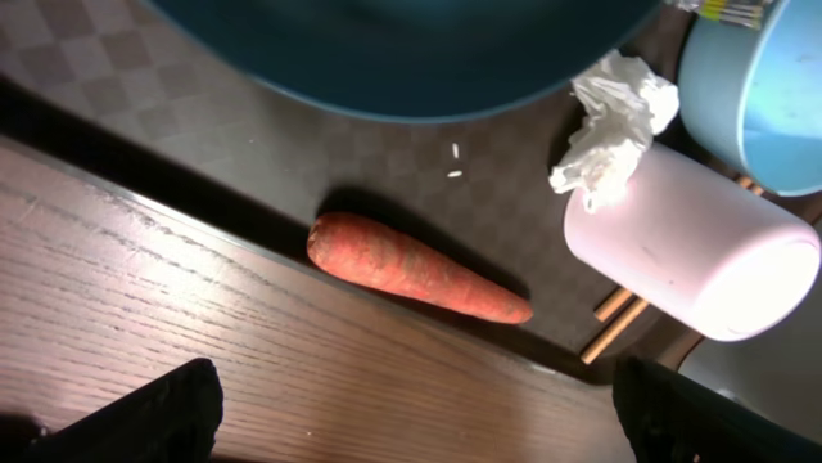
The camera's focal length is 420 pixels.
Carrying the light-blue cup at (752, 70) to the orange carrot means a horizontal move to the left in the frame.
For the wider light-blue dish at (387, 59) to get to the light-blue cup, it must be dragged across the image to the right.
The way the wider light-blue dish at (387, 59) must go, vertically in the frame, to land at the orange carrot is down.
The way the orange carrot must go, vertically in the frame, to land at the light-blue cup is up.
